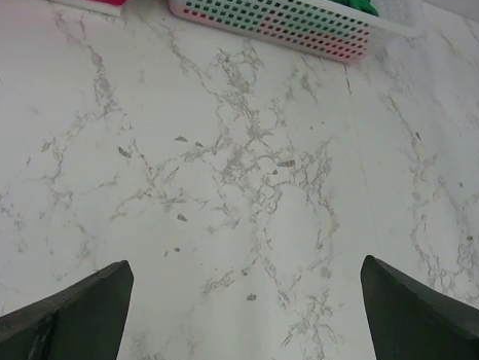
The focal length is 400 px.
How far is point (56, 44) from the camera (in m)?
0.421
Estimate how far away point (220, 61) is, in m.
0.497
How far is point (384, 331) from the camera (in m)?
0.125
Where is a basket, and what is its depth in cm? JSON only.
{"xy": [237, 2], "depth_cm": 45.7}
